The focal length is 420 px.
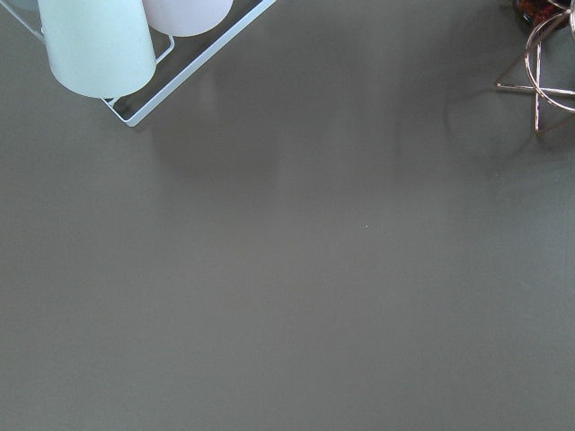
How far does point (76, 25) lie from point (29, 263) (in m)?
0.228

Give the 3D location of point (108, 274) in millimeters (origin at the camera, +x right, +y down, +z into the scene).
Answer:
(-162, 51, 378)

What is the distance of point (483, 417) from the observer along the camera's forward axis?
1.174ft

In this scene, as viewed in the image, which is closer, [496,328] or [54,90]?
[496,328]

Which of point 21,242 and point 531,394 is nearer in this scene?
point 531,394

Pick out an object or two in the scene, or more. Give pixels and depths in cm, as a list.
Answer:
- cup rack (172, 86): 39.4 cm

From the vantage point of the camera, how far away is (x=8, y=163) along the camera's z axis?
15.42 inches

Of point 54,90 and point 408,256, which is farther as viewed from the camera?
point 54,90

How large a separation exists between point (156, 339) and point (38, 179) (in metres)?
0.187

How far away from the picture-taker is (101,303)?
0.375 m

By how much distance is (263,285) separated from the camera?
0.375 m

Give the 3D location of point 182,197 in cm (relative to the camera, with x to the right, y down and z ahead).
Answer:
(-9.7, -1.8, 38.5)

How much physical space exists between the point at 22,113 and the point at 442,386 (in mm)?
461

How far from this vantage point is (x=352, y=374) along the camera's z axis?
364 millimetres

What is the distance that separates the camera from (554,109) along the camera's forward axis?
1.282 ft

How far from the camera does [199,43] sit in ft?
1.308

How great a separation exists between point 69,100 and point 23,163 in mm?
74

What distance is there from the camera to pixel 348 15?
0.404m
